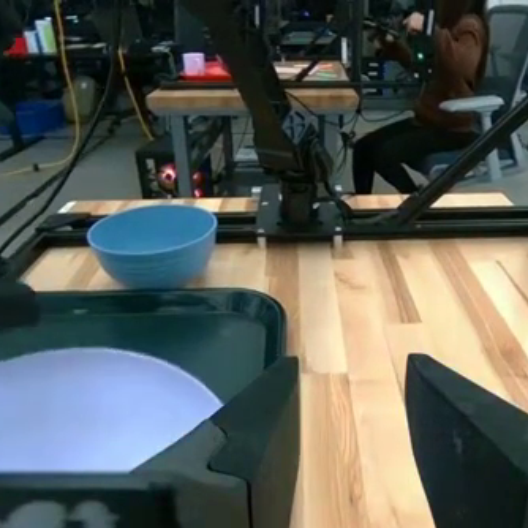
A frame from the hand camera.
- Where does the tray at <214, 331> sit, left or right, with respect to the gripper?
(A) right
(B) left
- B
- How much more forward travel do the fingers need to be level with the tray at <214, 331>?
(A) 7.5 inches
(B) 32.1 inches
(C) 15.5 inches
- C
